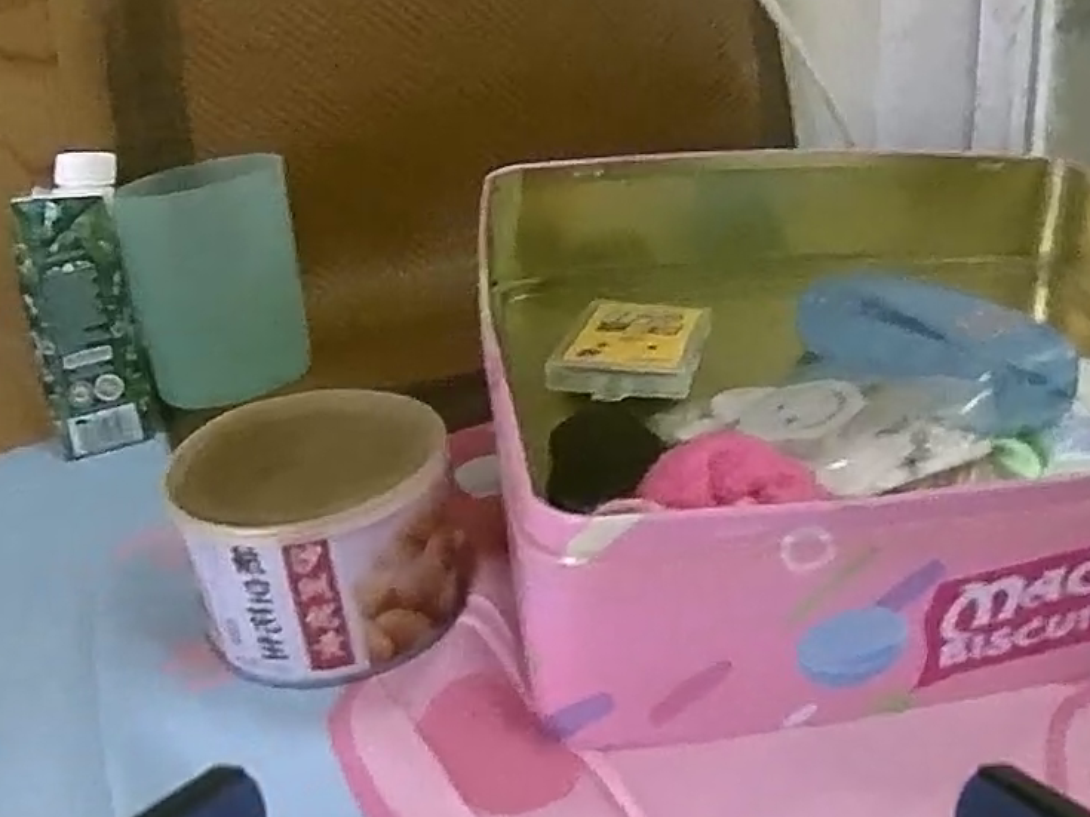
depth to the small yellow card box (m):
0.421
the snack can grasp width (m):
0.067
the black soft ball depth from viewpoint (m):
0.368
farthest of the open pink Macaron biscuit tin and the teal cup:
teal cup
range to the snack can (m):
0.272
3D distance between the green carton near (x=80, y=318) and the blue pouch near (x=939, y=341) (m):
0.340
